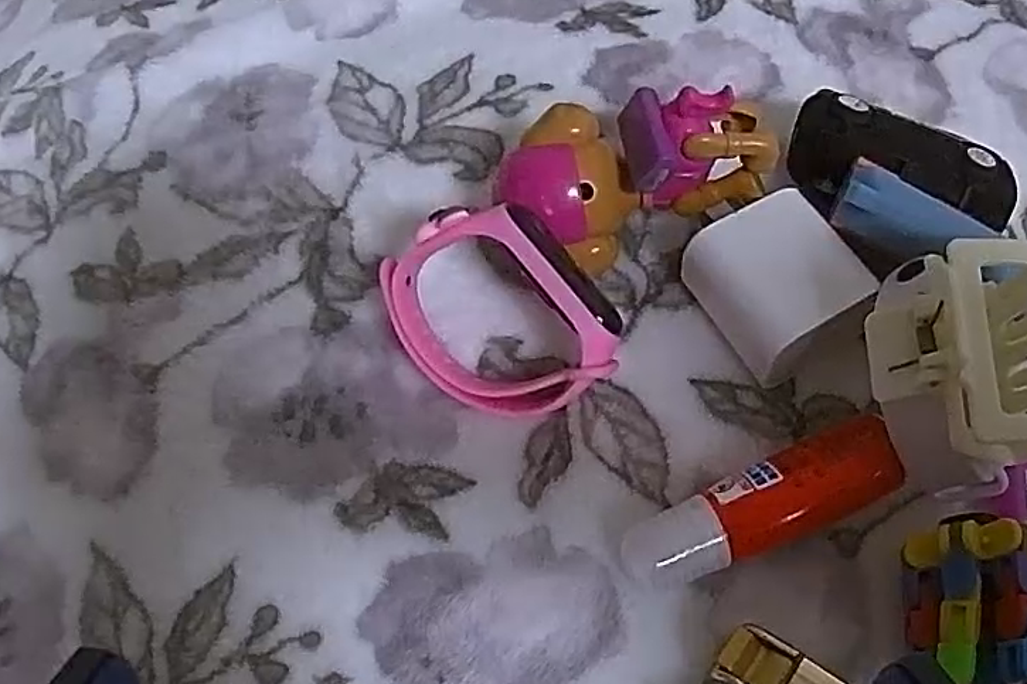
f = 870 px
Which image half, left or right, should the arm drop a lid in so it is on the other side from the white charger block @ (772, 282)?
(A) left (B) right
(A) left
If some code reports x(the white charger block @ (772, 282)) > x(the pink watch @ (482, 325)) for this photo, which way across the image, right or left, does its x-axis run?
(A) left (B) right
(B) right
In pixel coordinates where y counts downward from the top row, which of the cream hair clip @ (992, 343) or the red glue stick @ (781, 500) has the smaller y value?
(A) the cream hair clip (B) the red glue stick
(A) the cream hair clip
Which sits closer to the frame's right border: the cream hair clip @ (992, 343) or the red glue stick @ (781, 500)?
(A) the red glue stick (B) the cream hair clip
(B) the cream hair clip
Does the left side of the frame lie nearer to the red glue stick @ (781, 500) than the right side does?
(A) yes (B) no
(B) no
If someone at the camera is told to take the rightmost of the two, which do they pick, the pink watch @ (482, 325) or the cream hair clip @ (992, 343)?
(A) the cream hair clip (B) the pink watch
(A) the cream hair clip
